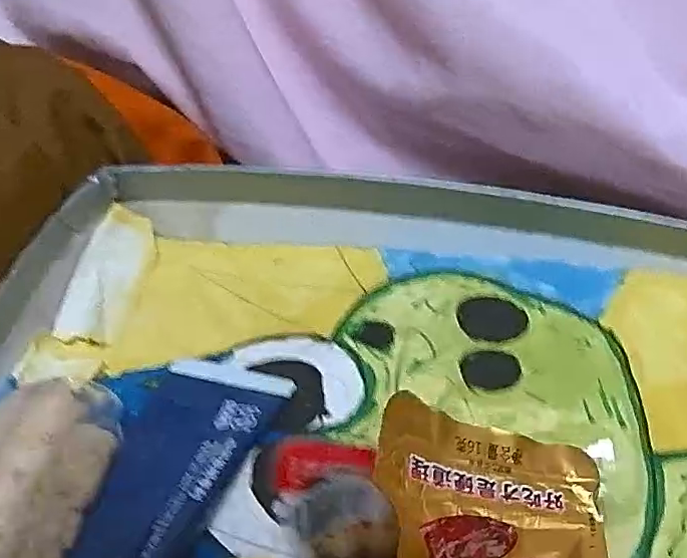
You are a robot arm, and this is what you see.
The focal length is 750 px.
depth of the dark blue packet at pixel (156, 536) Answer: Looks like 8in.
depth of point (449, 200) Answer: Looks like 11in.
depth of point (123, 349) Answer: Looks like 10in.
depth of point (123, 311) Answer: Looks like 11in.
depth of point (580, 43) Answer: Looks like 11in.
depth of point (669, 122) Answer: Looks like 10in.
